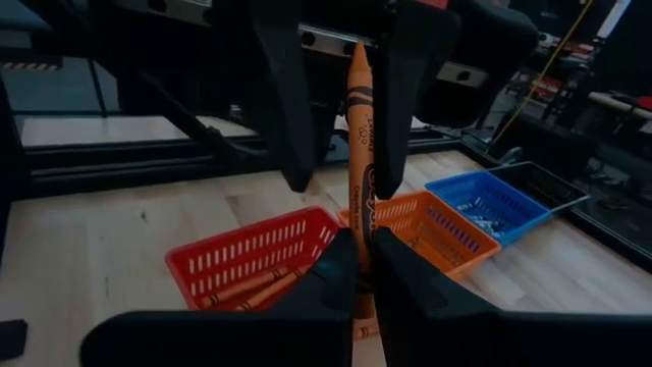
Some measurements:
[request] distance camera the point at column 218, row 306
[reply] 27.7 cm.
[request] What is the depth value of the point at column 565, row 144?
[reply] 217.4 cm.
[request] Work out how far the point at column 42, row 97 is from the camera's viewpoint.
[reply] 205.2 cm.
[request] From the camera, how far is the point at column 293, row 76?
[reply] 10.3 cm.
